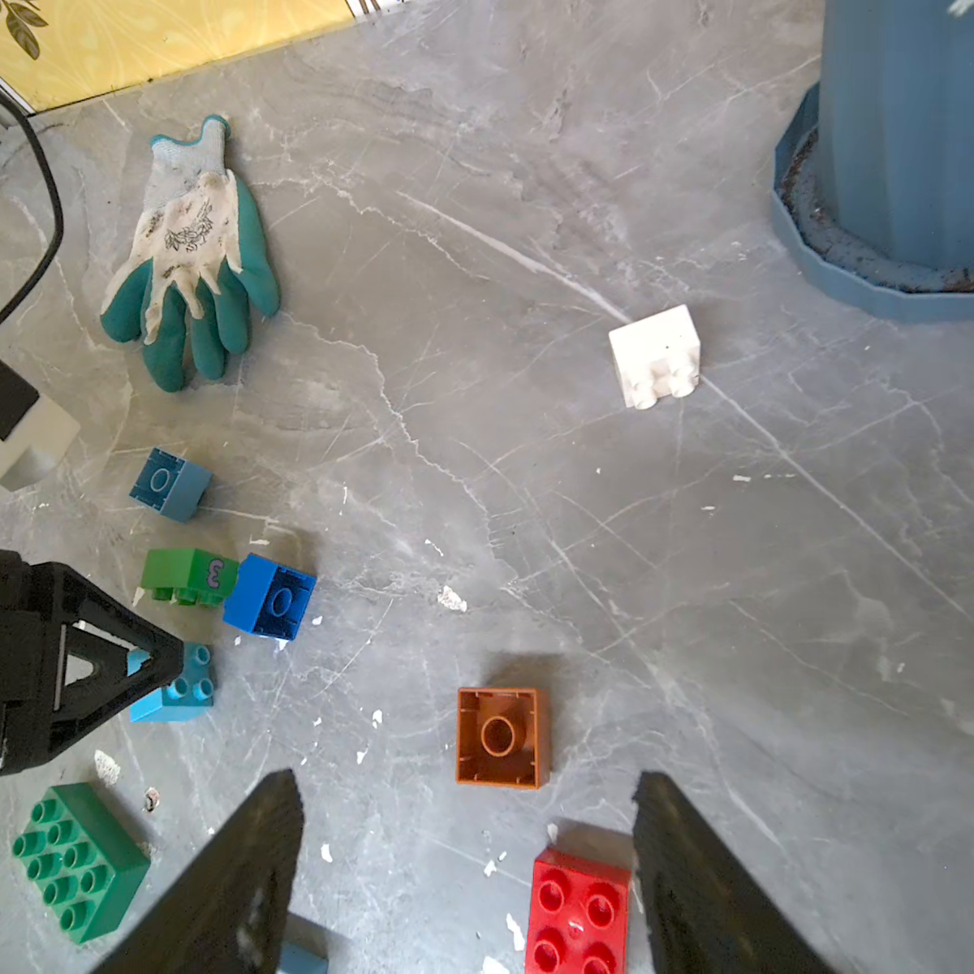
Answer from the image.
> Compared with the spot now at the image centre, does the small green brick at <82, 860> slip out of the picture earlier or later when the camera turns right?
earlier
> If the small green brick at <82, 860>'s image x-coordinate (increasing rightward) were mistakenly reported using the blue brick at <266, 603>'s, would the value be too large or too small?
too large
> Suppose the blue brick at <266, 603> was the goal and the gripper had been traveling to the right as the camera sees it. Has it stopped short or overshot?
overshot
